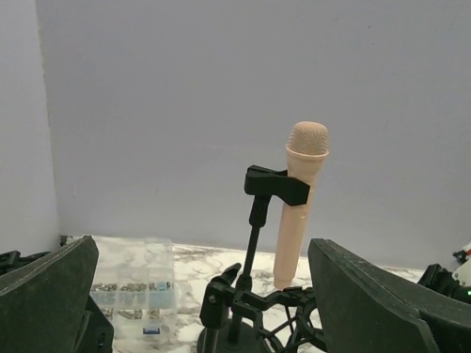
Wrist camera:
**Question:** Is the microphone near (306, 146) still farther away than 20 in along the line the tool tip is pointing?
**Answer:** no

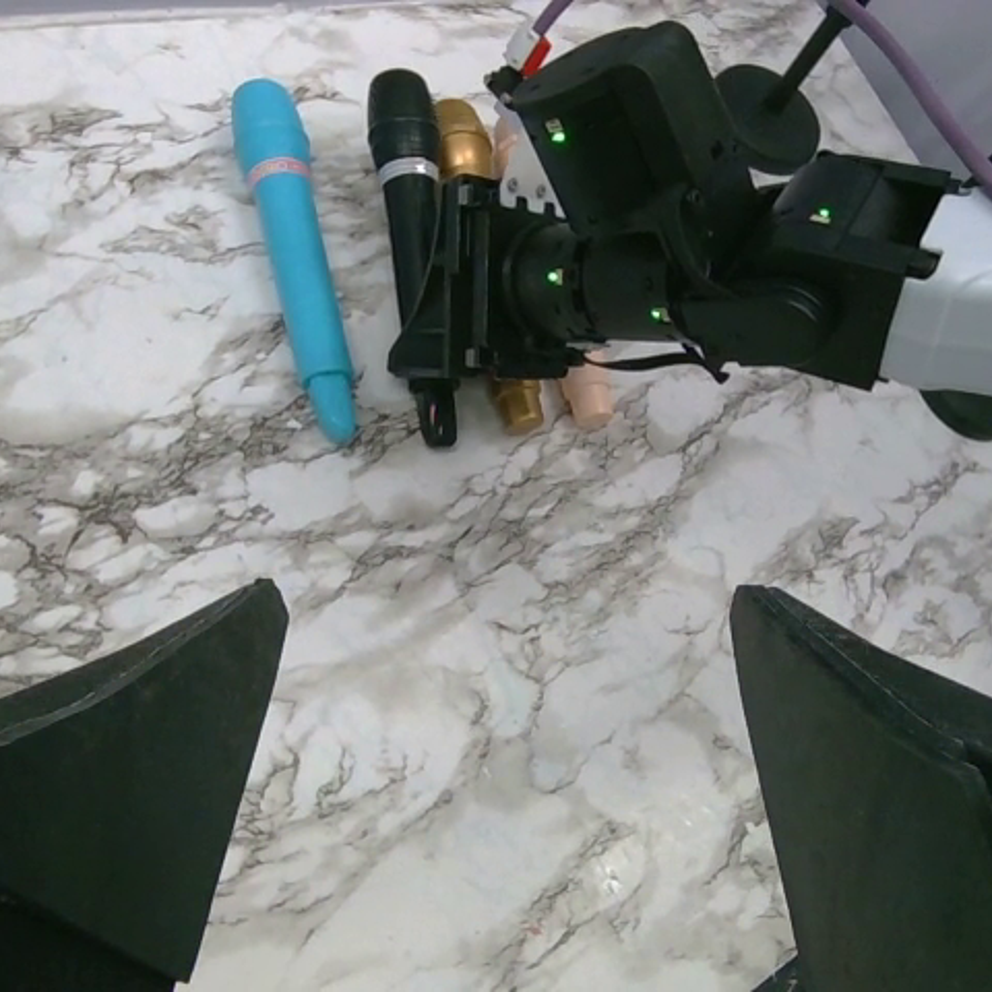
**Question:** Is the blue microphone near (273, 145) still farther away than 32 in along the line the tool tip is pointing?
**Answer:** no

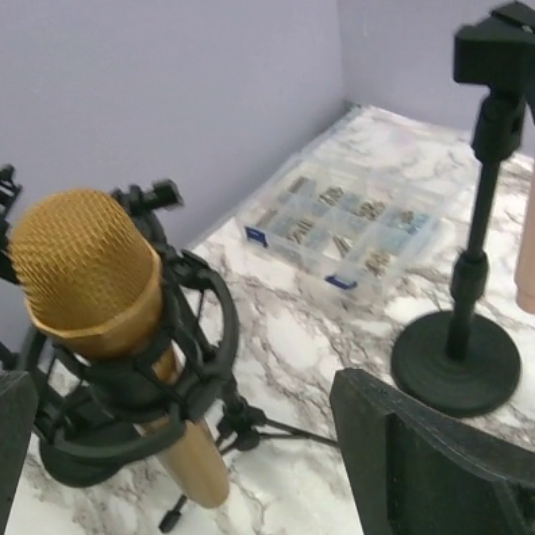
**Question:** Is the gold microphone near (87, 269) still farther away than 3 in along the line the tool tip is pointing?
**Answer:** no

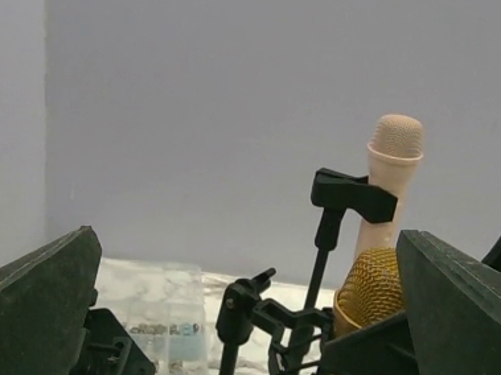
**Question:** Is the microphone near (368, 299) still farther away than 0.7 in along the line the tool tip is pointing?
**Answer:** yes

